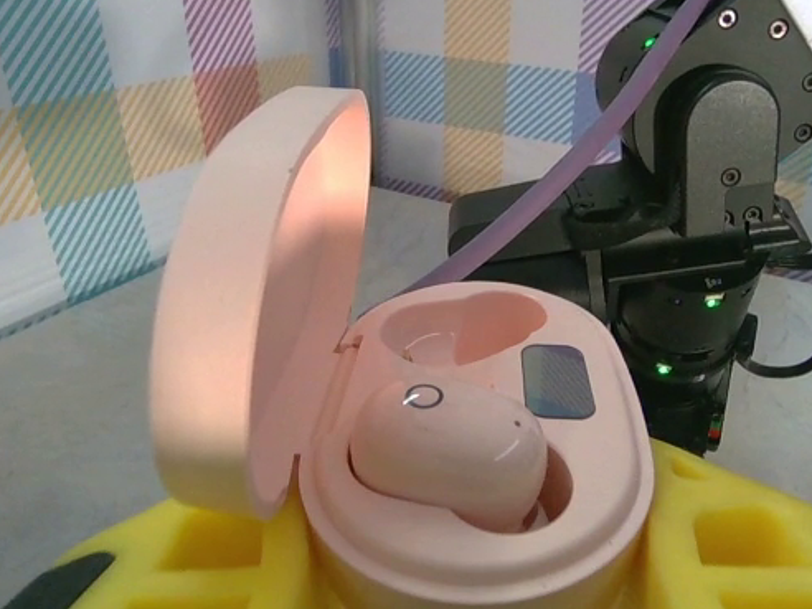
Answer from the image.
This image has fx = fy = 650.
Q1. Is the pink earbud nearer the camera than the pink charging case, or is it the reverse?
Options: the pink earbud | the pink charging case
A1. the pink earbud

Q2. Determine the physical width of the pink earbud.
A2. 1.3 cm

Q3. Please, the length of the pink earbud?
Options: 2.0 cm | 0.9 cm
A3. 2.0 cm

